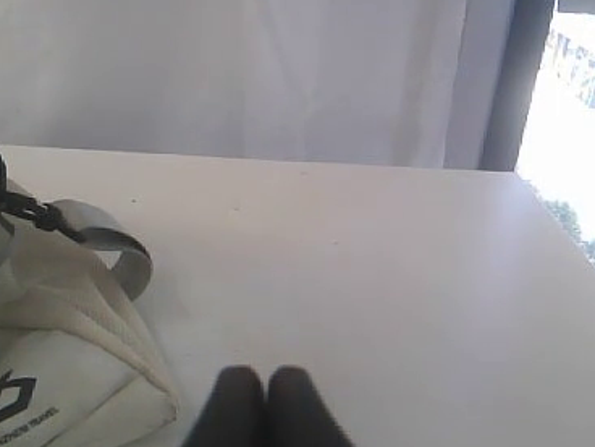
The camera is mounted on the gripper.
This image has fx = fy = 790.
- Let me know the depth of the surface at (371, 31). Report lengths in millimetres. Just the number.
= 781
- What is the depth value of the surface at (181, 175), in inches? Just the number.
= 28.3
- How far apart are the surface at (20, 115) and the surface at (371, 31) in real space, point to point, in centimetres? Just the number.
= 35.3
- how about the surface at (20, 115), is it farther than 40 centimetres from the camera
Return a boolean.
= True
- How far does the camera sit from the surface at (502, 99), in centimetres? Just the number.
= 104.5
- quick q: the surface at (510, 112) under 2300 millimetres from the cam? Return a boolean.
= True
